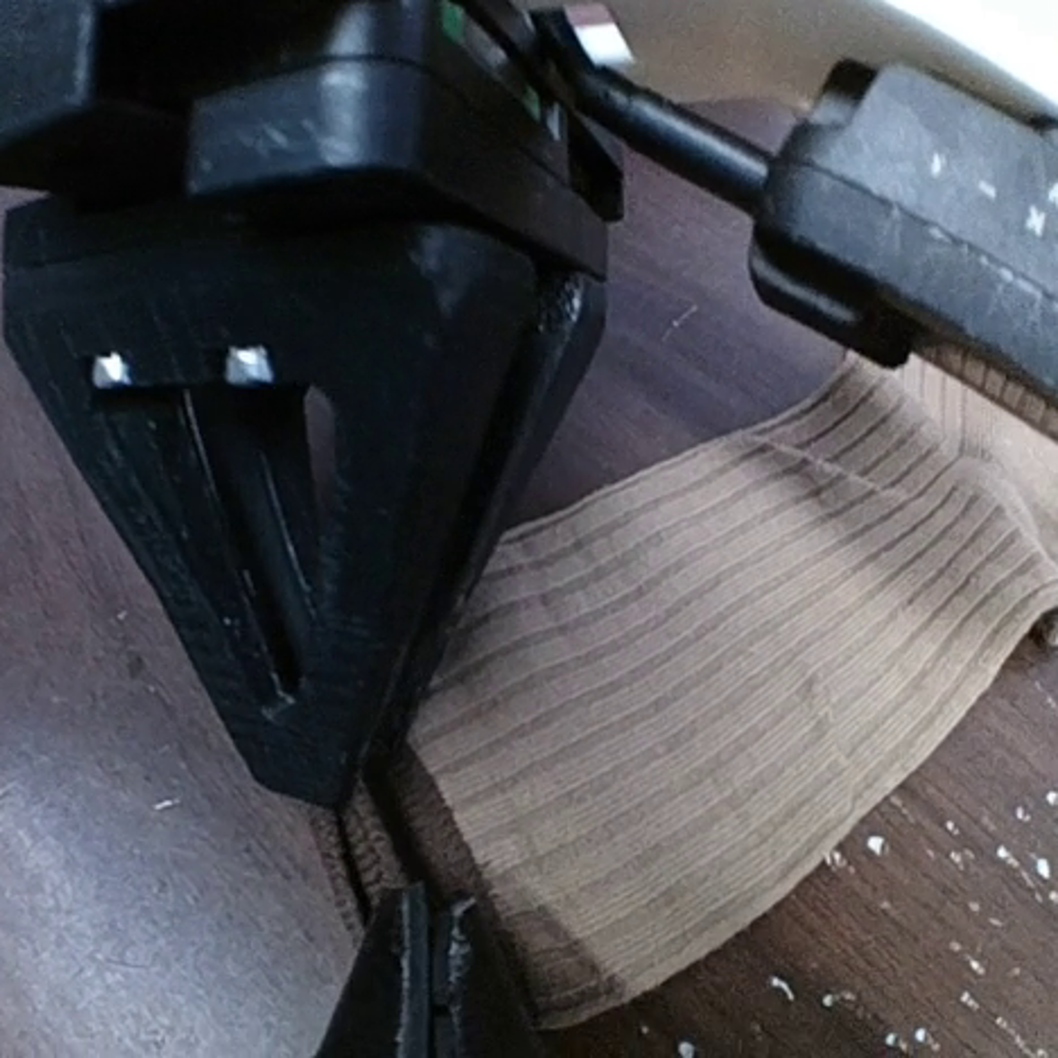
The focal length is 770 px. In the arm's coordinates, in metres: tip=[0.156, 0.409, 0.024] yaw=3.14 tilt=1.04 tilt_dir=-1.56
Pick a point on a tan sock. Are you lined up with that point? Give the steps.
Tan sock: pixel (749, 629)
Going straight down, the gripper lands at: (434, 931)
Offset right in the picture ~ 0.058 m
Offset up in the picture ~ 0.048 m
Picture right, in the arm's axes = (cos(yaw), sin(yaw)) = (cos(3.14), sin(3.14)) = (-1.000, 0.002)
Picture up, in the arm's axes = (-sin(yaw), cos(yaw)) = (-0.002, -1.000)
Move = offset right * picture right + offset up * picture up = 0.058 * (-1.000, 0.002) + 0.048 * (-0.002, -1.000) = (-0.058, -0.048) m
Goal = tip + move = (0.156, 0.409) + (-0.058, -0.048) = (0.098, 0.361) m
Length of the move = sqrt((-0.058)**2 + (-0.048)**2) = 0.075 m
Lined up (within 0.02 m)? 0.075 >= 0.02, so no
